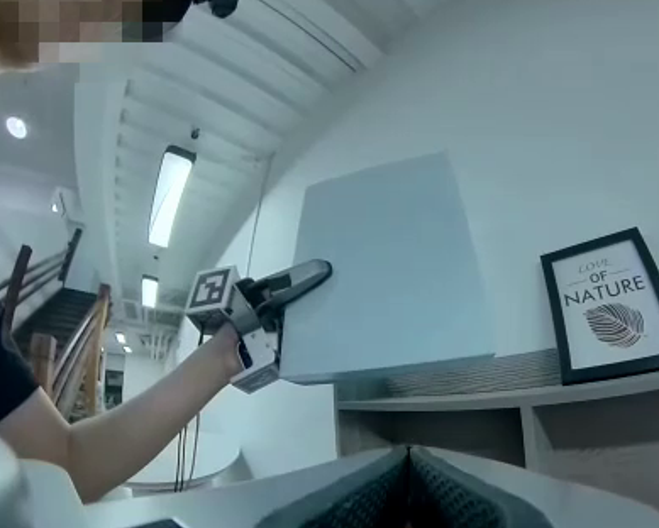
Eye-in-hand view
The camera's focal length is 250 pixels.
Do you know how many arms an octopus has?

An octopus has eight arms.

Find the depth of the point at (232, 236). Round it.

Approx. 208 cm.

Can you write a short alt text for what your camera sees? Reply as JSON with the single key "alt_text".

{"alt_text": "A person's arm with a hand-held gripper holding a large pale flat box above a shelf, next to a framed print"}

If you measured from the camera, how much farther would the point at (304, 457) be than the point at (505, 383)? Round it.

Approx. 38 cm.

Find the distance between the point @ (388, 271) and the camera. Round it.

Approx. 29 cm.

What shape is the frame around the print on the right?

The frame is rectangular.

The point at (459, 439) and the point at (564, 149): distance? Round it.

Approx. 56 cm.

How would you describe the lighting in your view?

The room is lit by white ceiling lights, with a cool, slightly bluish cast over the scene.

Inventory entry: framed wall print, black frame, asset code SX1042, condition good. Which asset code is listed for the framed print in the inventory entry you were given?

The listed asset code is SX1042.

